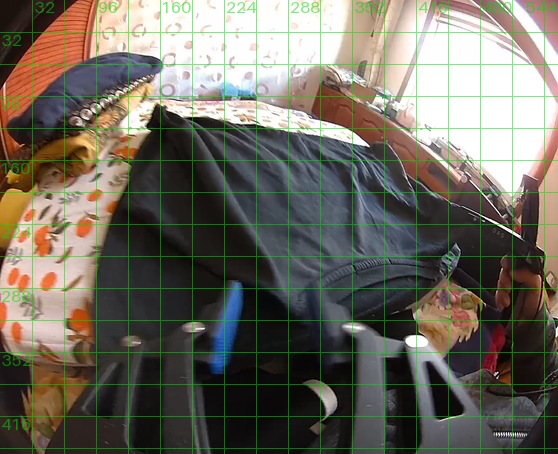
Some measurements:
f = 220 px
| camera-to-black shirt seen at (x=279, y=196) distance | 0.233 m |
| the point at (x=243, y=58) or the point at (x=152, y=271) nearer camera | the point at (x=152, y=271) |
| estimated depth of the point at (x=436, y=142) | 1.215 m |
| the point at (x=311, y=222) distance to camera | 0.218 m |
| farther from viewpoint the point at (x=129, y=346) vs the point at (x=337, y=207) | the point at (x=337, y=207) |
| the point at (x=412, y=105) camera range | 1.261 m |
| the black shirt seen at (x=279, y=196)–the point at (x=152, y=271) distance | 0.150 m |
